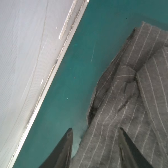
To grasp the cloth near (x=151, y=102), the jaws have to slide right.
In the pointing direction, the distance still to close between the jaws and the cloth near (x=151, y=102) is 5 cm.
